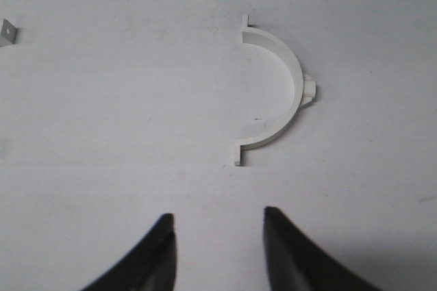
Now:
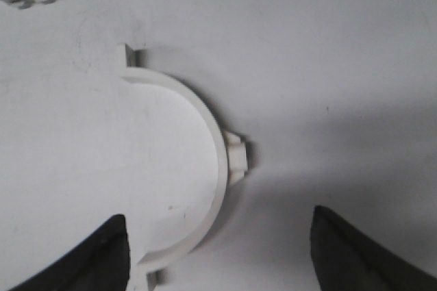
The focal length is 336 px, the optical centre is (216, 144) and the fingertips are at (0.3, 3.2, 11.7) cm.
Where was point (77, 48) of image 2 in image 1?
[211, 19]
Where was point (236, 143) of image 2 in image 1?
[309, 79]
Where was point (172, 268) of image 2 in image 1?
[252, 156]
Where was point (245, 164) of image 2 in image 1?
[314, 92]
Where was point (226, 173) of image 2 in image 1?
[300, 96]
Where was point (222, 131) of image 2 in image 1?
[301, 72]
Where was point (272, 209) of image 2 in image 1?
[326, 129]
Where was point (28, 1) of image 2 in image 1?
out of view
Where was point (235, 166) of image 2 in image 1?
[308, 92]
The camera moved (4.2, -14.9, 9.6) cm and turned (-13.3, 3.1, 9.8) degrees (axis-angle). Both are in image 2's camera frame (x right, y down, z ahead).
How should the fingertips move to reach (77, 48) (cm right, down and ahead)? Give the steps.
Match in image 1: (211, 19)
Lens distortion: small
Corrected for the turn = (211, 19) rotated by (13.3, -3.1, -9.8) degrees = (160, -76)
Shift in y = -76 − 48 = -124 px
Pixels from centre = -76 − 144 = -220 px
Depth = (focal length × move down − pixels from centre × move ahead) / shift = (336 × (-14.9) − (-220) × 9.6) / (-124) = (-5006.4 − (-2112)) / (-124) = -2894.4 / (-124) = 23.3 cm
Right of the camera = (x − centre x) × depth / focal length = (77 − 216) × 23.3 / 336 = -9.6 cm
Down from the camera = (y − centre y) × depth / focal length = (48 − 144) × 23.3 / 336 = -6.7 cm
Offset = (right, down, depth) − fingertips = (-9.6, -6.7, 23.3) − (0.3, 3.2, 11.7) = (-9.9, -9.9, 11.6) cm
Between the fingers? no
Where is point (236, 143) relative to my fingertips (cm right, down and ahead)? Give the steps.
Match in image 1: (309, 79)
Lens distortion: small
Corrected for the turn = (309, 79) rotated by (13.3, -3.1, -9.8) degrees = (276, -20)
Shift in y = -20 − 143 = -163 px
Pixels from centre = -20 − 144 = -164 px
Depth = (focal length × move down − pixels from centre × move ahead) / shift = (336 × (-14.9) − (-164) × 9.6) / (-163) = (-5006.4 − (-1574.4)) / (-163) = -3432 / (-163) = 21.1 cm
Right of the camera = (x − centre x) × depth / focal length = (236 − 216) × 21.1 / 336 = 1.3 cm
Down from the camera = (y − centre y) × depth / focal length = (143 − 144) × 21.1 / 336 = -0.1 cm
Offset = (right, down, depth) − fingertips = (1.3, -0.1, 21.1) − (0.3, 3.2, 11.7) = (1.0, -3.3, 9.4) cm
Between the fingers? no
